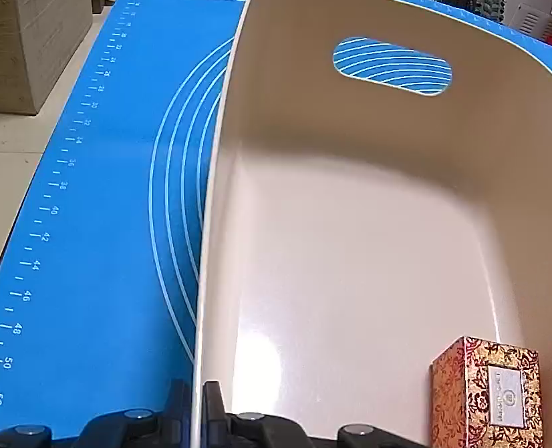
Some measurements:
Report the depth value at the blue mat at pixel [87, 251].
Answer:
263 millimetres
I want to know how far point [351, 392] is from the camera.
Answer:
243 millimetres
Where in the image can you see the beige bin?
Answer:
[363, 238]
Find a red patterned box and give the pixel.
Answer:
[490, 404]
